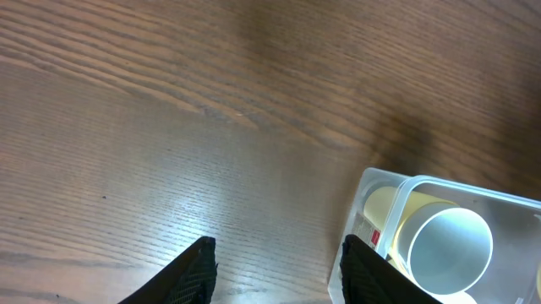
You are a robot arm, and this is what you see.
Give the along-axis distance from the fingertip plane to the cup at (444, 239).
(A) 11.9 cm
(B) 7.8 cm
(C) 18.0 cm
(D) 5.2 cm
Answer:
A
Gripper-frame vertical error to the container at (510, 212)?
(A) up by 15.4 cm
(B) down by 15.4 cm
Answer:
B
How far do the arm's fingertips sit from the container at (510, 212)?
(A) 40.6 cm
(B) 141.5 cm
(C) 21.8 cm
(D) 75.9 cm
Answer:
A
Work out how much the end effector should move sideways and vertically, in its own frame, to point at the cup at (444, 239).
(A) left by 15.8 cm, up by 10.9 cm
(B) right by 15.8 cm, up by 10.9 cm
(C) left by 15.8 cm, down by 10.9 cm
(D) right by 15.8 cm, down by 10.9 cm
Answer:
D
